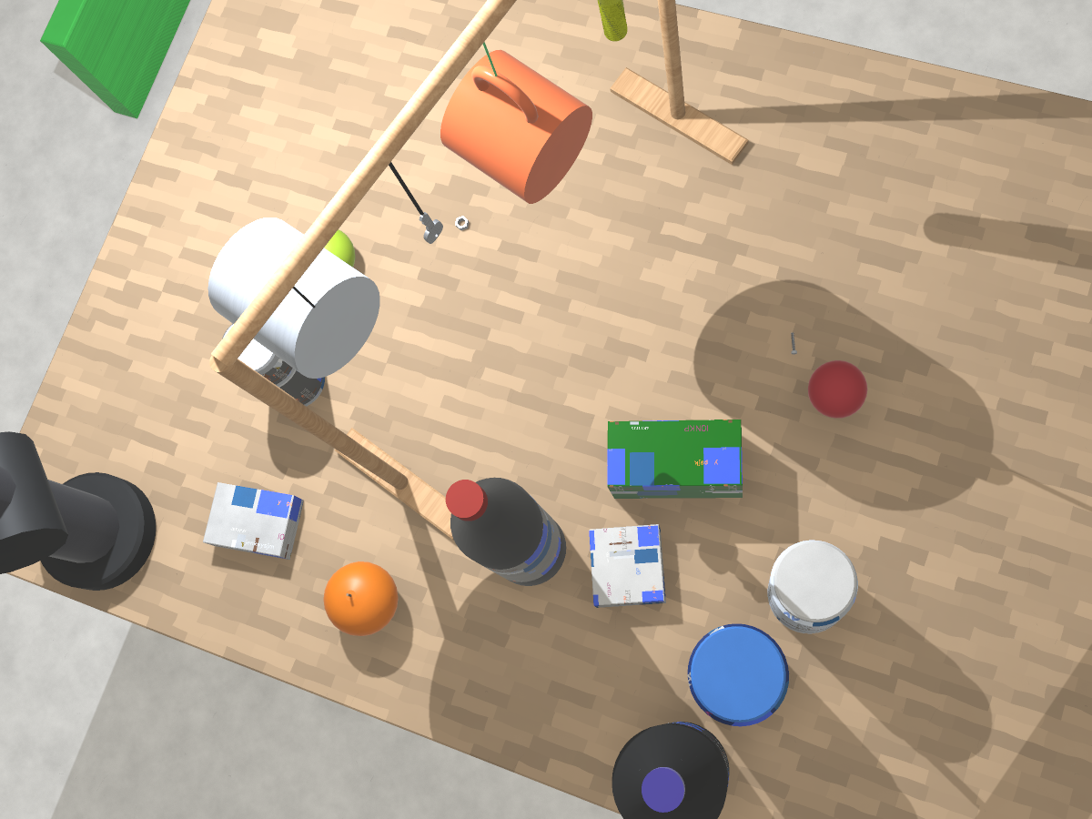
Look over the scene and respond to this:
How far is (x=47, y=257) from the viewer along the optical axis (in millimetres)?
2232

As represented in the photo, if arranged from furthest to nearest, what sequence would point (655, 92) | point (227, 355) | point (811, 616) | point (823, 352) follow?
point (655, 92)
point (823, 352)
point (811, 616)
point (227, 355)

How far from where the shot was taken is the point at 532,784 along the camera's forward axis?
1.880 metres

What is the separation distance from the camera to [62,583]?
1.298 m

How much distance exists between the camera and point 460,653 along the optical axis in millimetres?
1215

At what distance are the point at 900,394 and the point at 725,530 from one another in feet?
0.721

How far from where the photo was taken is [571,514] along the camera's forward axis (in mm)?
1232

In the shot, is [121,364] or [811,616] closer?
[811,616]

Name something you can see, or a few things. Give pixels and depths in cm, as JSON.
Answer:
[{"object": "jar", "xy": [738, 674], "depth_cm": 104.0}, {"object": "mug", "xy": [296, 320], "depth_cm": 88.6}]

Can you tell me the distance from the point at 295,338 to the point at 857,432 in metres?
0.590

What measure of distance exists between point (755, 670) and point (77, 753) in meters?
1.394

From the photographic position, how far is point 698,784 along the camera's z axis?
89.4 centimetres

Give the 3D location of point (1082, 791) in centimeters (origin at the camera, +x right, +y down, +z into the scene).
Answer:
(48.4, 34.4, 110.0)

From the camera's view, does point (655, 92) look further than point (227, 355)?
Yes

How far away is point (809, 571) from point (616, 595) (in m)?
0.205

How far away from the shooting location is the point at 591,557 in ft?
3.908

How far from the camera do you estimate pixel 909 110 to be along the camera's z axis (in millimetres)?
1279

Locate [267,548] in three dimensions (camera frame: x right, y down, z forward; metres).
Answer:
(-0.284, 0.141, 1.240)
